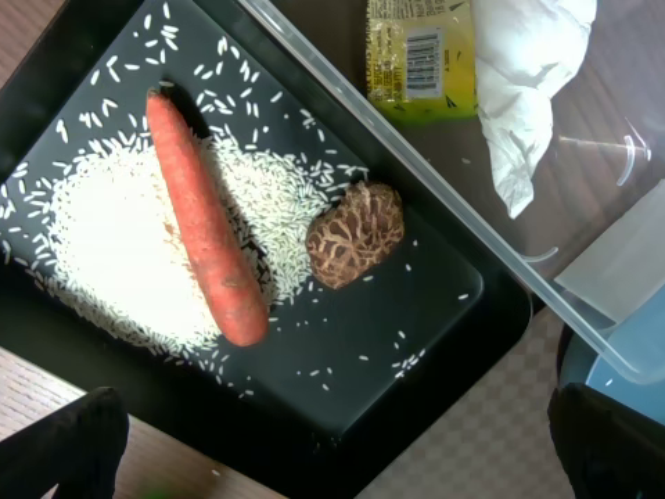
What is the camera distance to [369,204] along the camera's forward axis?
0.777ft

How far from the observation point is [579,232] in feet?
0.945

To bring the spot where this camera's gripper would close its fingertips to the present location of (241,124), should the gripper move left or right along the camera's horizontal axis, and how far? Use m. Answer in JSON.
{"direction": "left", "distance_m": 0.047}

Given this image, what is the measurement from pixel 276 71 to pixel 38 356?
18.3cm

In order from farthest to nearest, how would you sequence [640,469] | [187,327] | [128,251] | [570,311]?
[187,327] > [128,251] > [570,311] > [640,469]

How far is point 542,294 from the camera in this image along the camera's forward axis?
18.3 centimetres

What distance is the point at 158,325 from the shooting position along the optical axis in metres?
0.261

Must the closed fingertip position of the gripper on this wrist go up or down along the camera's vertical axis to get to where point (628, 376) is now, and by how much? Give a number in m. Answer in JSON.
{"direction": "down", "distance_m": 0.026}

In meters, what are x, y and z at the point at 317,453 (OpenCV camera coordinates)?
(-0.010, 0.141, 0.309)

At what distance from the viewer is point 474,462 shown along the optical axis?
1.116 feet

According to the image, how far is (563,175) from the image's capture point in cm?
27.4

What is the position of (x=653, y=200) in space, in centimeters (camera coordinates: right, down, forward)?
(19.6, -3.0, 27.0)

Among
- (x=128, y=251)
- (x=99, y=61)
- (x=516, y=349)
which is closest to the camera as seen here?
(x=99, y=61)

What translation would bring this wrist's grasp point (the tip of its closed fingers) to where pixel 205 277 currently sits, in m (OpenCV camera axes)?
(-0.065, -0.019, 0.134)

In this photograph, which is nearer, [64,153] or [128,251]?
[64,153]

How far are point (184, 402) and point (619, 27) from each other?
332mm

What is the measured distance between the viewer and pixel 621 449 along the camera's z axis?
0.072 meters

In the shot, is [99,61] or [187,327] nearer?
[99,61]

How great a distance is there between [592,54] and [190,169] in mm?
231

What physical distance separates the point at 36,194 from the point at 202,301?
0.328 feet

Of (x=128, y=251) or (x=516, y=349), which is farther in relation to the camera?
(x=516, y=349)

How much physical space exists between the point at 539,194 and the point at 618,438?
0.227 m

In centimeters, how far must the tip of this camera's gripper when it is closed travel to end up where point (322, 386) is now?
20.7

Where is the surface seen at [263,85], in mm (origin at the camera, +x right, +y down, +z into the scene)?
(-35, -83, 228)

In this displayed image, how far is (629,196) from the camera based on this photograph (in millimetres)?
282

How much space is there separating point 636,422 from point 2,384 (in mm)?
309

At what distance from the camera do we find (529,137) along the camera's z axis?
236 mm
